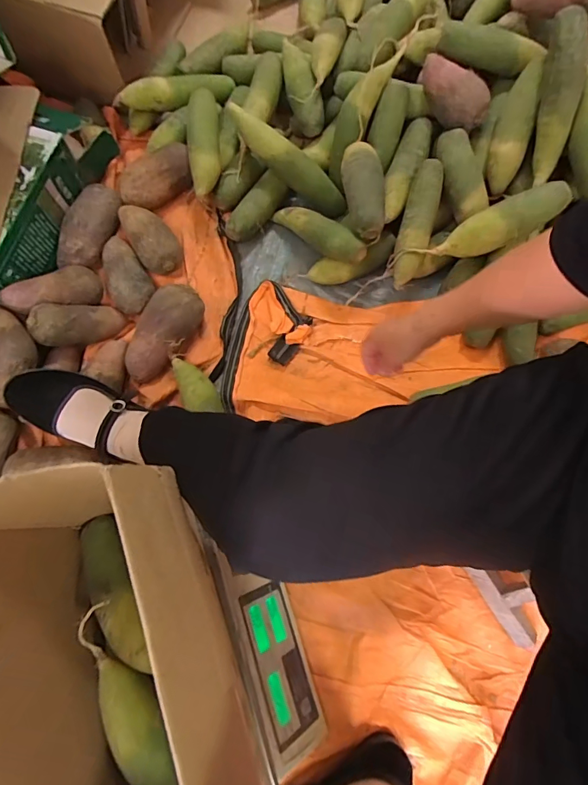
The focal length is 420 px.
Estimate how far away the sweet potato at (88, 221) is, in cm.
73.1
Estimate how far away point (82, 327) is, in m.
0.65
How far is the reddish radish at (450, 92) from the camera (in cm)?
70.4
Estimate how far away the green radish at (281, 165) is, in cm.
74.3
